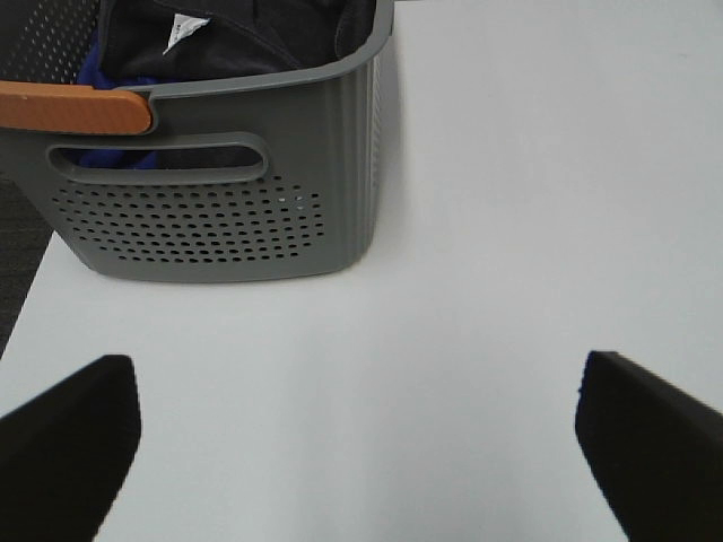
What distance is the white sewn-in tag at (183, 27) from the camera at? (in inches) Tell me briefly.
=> Somewhere near 16.0 inches.
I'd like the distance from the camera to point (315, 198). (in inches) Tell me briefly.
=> The depth is 13.9 inches.
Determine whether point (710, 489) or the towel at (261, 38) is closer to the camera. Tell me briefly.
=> Point (710, 489), it seems.
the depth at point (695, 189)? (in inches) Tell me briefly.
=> Around 18.5 inches.
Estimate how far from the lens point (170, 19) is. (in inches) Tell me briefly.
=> About 16.3 inches from the camera.
